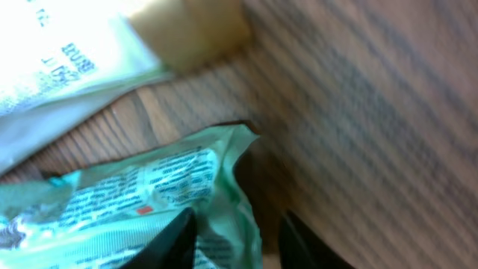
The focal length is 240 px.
**Question:** To crop the gold cap at (190, 30) out of the photo while keeping the packet at (100, 209), which edge should you trim from: bottom or top?
1. bottom
2. top
**Answer:** 2.

**Question:** If the gold cap at (190, 30) is tapped gently on its left side as the camera sees it, so it shifts a bit, are the packet at (100, 209) and the gold cap at (190, 30) further apart or closer together afterwards?
1. further apart
2. closer together
**Answer:** 1.

**Question:** Suppose the image is mirrored top-to-bottom; is the packet at (100, 209) then positioned lower in it than the gold cap at (190, 30)?
1. yes
2. no
**Answer:** 2.

**Question:** If the gold cap at (190, 30) should be pushed toward the packet at (100, 209), do the fingers go on its left or right side in the camera image?
1. left
2. right
**Answer:** 2.

